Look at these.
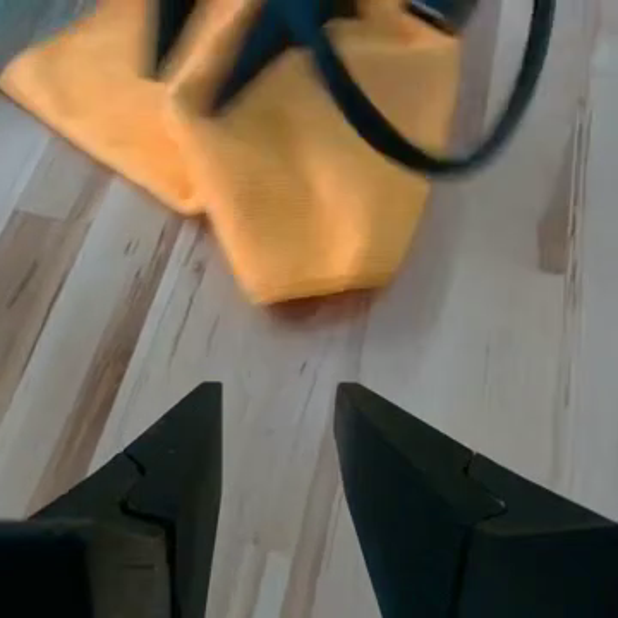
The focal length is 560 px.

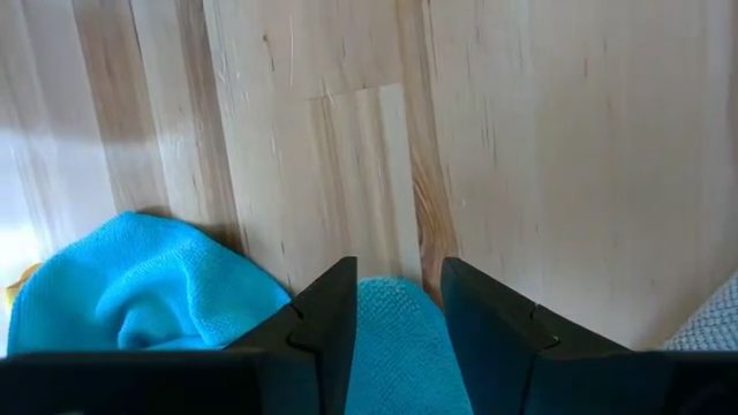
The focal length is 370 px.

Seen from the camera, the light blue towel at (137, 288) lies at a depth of 20 centimeters.
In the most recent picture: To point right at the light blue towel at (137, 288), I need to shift 14 centimeters to the left and 5 centimeters down.
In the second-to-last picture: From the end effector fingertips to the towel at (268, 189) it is 15 centimeters.
